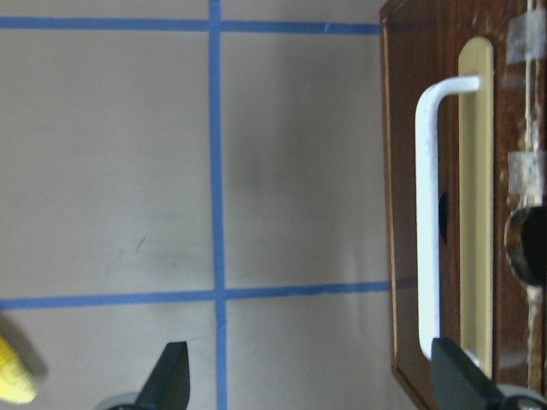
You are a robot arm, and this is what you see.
Q1. distance camera the spot at x=399, y=260
A1. 36.2 cm

Q2. Which is the far one, the spot at x=512, y=210 or the spot at x=219, y=171?
A2. The spot at x=219, y=171

Q3. Estimate the real-world distance between the spot at x=512, y=210 and the spot at x=219, y=171.
A3. 23.7 cm

Q4. Where along the depth axis is the spot at x=4, y=366, counting from the camera?
A4. 33.2 cm

Q5. Quick one: depth of the spot at x=82, y=264?
A5. 35.8 cm

Q6. What's the depth of the spot at x=216, y=346 in this frame?
A6. 37.9 cm

